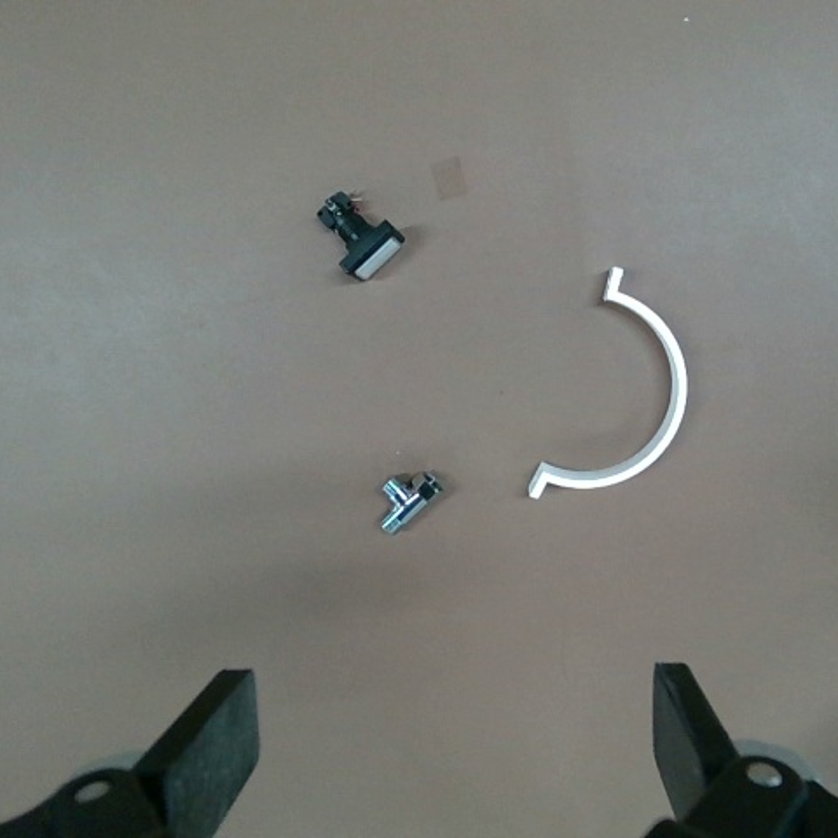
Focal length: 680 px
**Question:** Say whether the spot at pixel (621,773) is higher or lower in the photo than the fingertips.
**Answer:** Lower.

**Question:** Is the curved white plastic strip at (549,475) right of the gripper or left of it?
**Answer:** Right.

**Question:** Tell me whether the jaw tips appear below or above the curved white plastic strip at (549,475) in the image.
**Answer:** Below.

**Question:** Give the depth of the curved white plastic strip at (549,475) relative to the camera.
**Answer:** 21.6 inches.

